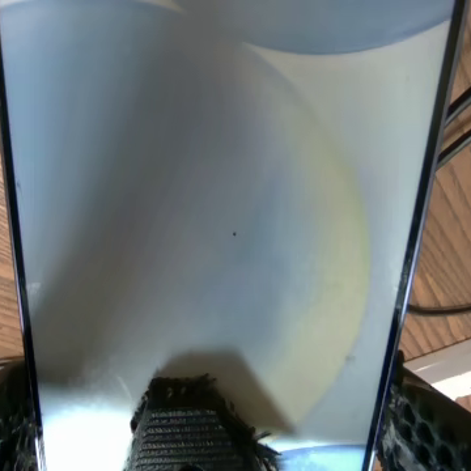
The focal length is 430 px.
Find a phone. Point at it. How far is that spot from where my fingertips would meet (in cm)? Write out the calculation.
Where the fingertips would meet: pixel (210, 386), depth ≈ 9.5 cm
Phone: pixel (220, 124), depth ≈ 6.9 cm
Ahead = object depth - fingertip depth = 6.9 - 9.5 = -2.6 cm
Right of the fingertips ≈ 0.2 cm
Down from the fingertips ≈ -5.2 cm
Total distance = √(ahead² + right² + down²) = √((-2.6)² + 0.2² + (-5.2)²) = 5.8 cm
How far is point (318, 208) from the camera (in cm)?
7.4
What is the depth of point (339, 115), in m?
0.07
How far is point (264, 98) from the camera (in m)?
0.07
